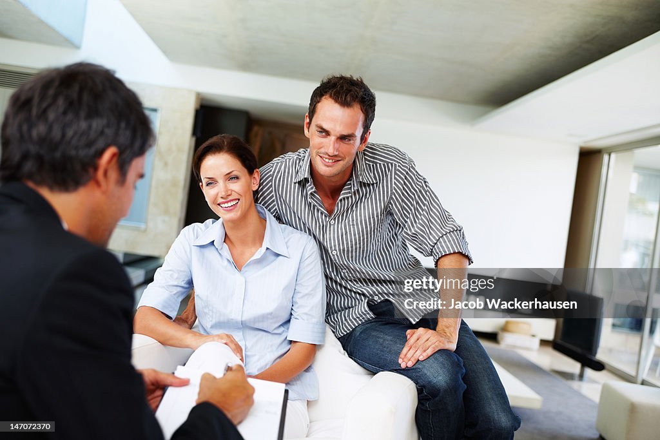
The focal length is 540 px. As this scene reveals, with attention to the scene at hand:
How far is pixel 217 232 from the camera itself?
2002 millimetres

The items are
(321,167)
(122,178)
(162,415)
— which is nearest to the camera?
(122,178)

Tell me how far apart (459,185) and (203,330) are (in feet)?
18.9

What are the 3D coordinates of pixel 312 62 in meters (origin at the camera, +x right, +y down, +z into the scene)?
(-0.20, -1.80, 6.20)

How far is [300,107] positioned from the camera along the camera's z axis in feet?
24.2

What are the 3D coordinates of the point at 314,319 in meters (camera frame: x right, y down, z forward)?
(-0.06, 0.36, 1.97)

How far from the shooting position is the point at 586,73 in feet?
14.0

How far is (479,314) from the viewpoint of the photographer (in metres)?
7.53

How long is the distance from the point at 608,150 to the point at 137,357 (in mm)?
7078

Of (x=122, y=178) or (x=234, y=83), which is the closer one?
(x=122, y=178)

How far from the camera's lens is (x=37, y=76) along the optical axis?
2.89 feet

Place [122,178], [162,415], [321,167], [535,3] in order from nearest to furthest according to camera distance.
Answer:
[122,178]
[162,415]
[321,167]
[535,3]

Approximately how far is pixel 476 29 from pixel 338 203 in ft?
9.63

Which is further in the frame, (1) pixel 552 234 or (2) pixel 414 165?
(1) pixel 552 234

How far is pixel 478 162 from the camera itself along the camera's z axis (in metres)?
7.34

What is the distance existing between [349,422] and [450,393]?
0.41 metres

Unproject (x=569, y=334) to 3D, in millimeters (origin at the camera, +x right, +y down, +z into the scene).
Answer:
(2606, 1241, 5910)

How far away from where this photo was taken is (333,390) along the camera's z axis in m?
2.06

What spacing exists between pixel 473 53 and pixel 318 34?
1472 millimetres

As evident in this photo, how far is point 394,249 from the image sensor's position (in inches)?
93.0

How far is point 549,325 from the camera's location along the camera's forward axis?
7430 mm

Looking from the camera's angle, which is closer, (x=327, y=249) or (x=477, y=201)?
(x=327, y=249)

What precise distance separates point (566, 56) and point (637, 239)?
2.57 meters
